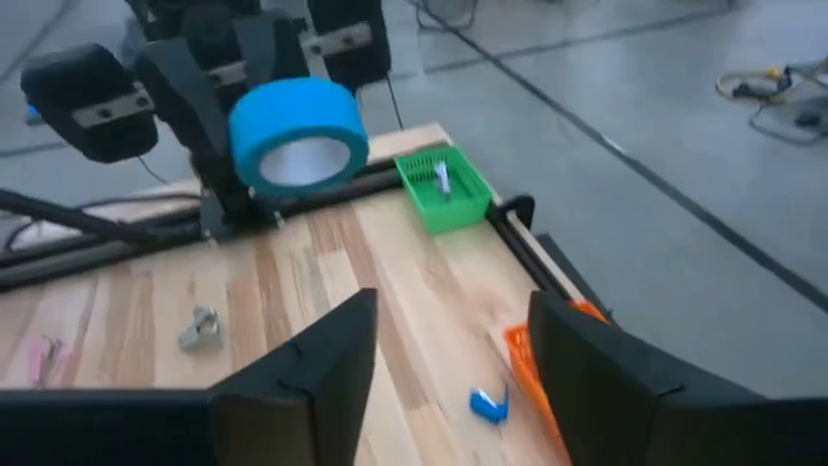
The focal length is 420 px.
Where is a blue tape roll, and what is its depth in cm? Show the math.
Location: (298, 131)
Edges: (232, 150), (360, 121)
Size in pixels = √((360 - 232)² + (150 - 121)²) = 131 px
Physical size ≈ 5.6 cm
Depth = focal length × physical size / size in pixels = 420 × 5.6 / 131 = 18.0 cm
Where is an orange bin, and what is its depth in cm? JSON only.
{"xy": [515, 335], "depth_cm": 46.1}
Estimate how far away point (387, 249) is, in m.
0.633
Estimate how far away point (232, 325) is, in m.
0.545
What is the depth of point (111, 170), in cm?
237.5
